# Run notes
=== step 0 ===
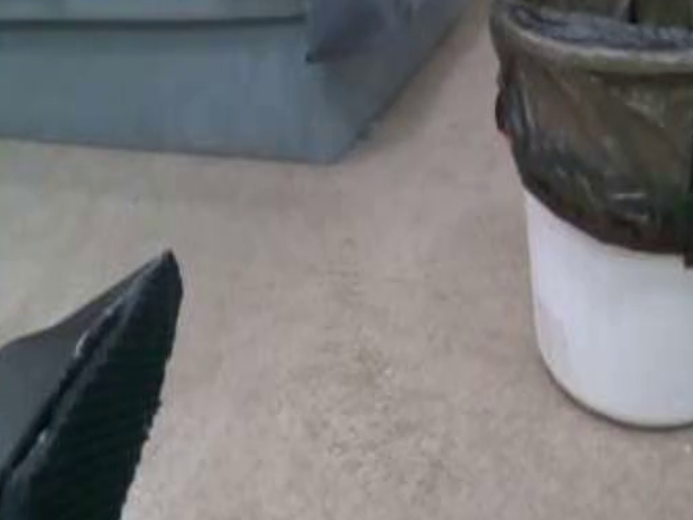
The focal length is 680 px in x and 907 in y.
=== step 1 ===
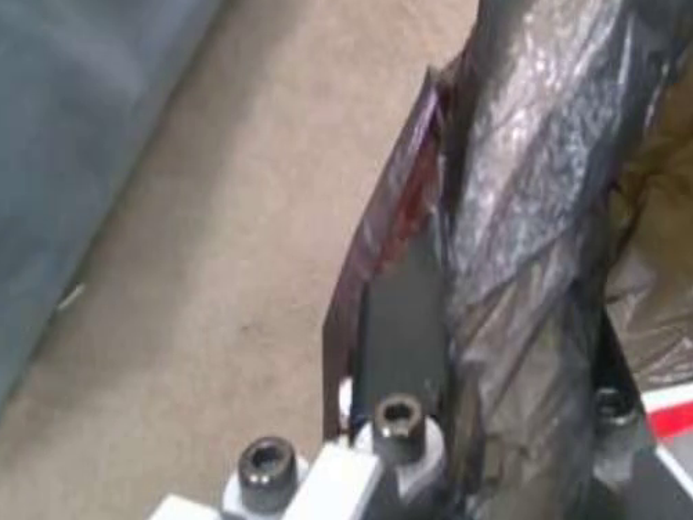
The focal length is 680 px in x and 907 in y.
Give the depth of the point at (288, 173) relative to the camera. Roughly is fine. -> approx. 588 mm
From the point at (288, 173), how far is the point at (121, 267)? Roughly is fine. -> approx. 147 mm
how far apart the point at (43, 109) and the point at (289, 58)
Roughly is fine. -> approx. 399 mm
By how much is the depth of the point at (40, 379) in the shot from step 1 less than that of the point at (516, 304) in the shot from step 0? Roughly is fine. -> 171 mm
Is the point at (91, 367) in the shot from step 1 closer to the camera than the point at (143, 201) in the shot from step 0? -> yes
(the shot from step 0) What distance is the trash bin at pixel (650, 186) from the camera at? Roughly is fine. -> approx. 437 mm
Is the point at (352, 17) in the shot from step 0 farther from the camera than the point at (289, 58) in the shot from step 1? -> yes
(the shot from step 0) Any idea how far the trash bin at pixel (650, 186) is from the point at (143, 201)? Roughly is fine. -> approx. 724 mm
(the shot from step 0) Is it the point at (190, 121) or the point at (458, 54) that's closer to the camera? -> the point at (190, 121)
